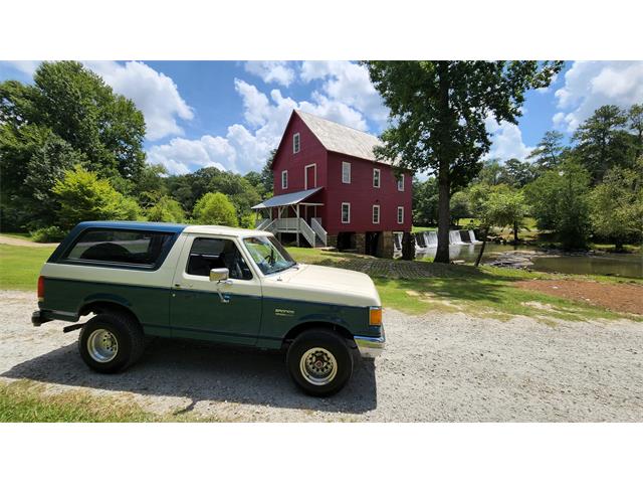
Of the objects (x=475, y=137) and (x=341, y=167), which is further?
(x=341, y=167)

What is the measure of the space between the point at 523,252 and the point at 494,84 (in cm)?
2665

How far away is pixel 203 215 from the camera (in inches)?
1501

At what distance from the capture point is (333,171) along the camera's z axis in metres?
24.6

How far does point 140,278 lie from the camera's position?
3.95m

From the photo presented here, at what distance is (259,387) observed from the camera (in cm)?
377

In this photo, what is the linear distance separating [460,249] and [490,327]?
3785 cm

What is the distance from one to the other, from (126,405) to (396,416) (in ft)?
10.5

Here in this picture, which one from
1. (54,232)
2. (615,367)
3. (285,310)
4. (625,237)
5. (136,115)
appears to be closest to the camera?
(285,310)

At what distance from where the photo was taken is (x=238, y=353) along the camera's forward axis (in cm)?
478

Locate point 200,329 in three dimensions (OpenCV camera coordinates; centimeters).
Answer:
(-167, 121, 388)

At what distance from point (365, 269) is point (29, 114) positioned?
41.5 metres

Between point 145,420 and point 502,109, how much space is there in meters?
20.1

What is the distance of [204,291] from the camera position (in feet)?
12.6

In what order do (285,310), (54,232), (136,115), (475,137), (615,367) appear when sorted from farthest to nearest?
(136,115)
(54,232)
(475,137)
(615,367)
(285,310)

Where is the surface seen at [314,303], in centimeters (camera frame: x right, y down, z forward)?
(-8, 80, 365)

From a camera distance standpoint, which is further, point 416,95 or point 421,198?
point 421,198

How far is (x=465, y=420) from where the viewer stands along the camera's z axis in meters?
3.28

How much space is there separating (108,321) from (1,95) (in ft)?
149

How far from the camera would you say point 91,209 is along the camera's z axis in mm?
23469

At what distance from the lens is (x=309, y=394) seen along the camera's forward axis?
3650 millimetres

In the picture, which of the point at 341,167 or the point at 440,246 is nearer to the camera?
the point at 440,246

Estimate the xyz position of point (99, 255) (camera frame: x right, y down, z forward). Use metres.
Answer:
(-3.30, 0.20, 4.19)
